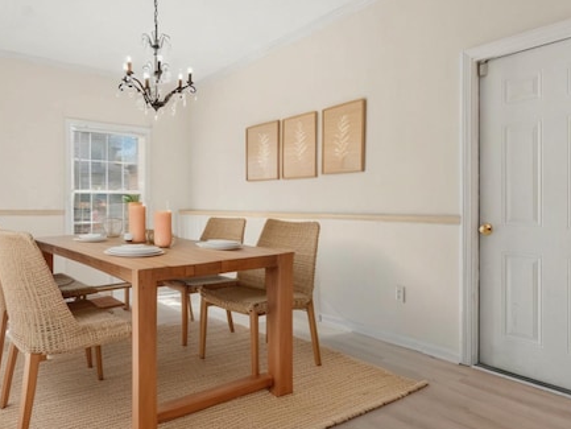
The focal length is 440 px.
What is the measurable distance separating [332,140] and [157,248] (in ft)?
6.38

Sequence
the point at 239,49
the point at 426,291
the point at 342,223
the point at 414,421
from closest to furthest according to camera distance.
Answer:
the point at 414,421
the point at 426,291
the point at 342,223
the point at 239,49

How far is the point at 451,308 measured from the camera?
2884mm

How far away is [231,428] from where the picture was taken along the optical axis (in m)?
1.95

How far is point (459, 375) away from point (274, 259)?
133 centimetres

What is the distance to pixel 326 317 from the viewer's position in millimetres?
3750

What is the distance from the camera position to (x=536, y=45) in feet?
8.15

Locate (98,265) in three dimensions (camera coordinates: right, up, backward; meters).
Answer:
(-0.89, -0.24, -2.07)

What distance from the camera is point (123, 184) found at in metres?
5.30

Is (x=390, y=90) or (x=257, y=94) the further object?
(x=257, y=94)

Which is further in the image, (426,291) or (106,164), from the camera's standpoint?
(106,164)

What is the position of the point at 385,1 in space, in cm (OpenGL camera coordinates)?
(73, 156, -329)

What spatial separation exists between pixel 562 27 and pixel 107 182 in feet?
15.0

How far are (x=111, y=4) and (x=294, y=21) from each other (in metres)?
1.50

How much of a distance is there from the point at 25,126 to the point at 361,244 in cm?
367

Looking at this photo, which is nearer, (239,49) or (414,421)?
(414,421)

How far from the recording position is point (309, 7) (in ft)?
11.7

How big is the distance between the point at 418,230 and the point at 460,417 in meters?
1.27

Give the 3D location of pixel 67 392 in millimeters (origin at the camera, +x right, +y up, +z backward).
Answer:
(-1136, -928, -2266)

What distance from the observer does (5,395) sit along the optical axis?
205cm

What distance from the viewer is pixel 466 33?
2811mm

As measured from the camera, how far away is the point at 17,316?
187cm

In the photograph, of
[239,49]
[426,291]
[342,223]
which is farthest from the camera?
[239,49]
